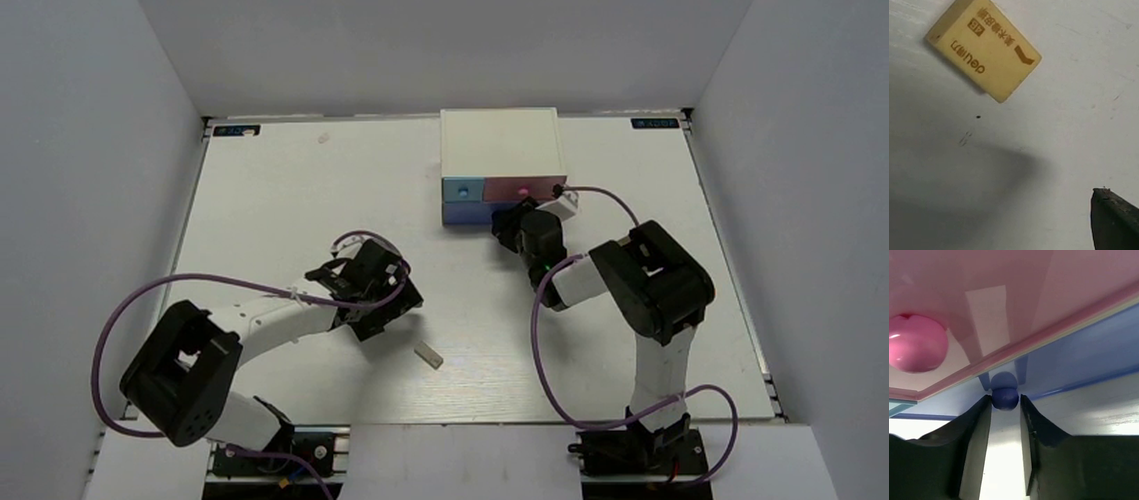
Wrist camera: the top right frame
the tan eraser at (983, 58) length estimate: 1.3 inches
breadth of the tan eraser at (983, 58): 0.9 inches
